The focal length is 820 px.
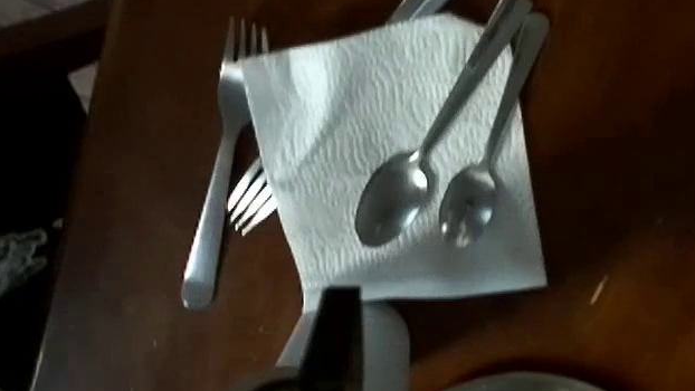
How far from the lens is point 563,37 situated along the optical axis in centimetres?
42.3

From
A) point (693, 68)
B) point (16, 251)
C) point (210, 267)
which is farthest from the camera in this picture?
point (16, 251)

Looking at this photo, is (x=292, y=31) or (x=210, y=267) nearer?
(x=292, y=31)

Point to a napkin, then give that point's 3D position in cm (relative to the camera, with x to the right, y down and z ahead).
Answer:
(332, 134), at (-0.8, -3.3, 45.0)

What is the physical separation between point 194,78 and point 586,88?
212 mm

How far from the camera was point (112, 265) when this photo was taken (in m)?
0.512

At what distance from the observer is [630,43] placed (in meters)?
0.419

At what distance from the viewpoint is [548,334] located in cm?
48.7

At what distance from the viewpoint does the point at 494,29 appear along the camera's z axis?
1.399ft

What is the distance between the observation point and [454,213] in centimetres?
46.2

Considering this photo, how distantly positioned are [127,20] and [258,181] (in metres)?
0.109

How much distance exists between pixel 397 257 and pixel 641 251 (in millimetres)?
142

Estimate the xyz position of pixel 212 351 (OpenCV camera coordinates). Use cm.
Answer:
(-8.4, 9.9, 52.5)

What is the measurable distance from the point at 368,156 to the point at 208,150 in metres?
0.091

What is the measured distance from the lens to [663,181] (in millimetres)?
442

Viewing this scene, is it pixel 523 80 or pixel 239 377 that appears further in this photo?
pixel 239 377

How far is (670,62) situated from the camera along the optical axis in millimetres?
420

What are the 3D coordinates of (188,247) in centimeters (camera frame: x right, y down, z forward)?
(-9.4, 3.1, 49.9)
